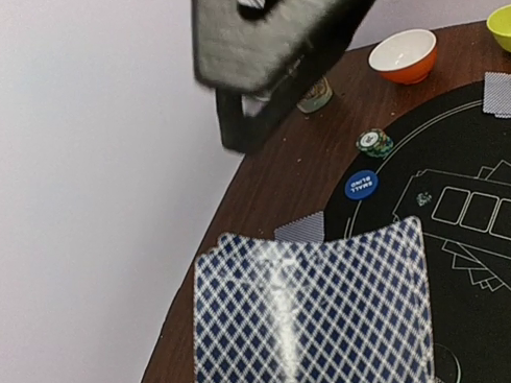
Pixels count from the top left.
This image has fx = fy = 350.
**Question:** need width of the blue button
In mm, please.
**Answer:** About 48 millimetres.

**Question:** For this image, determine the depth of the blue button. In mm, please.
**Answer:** About 460 millimetres.

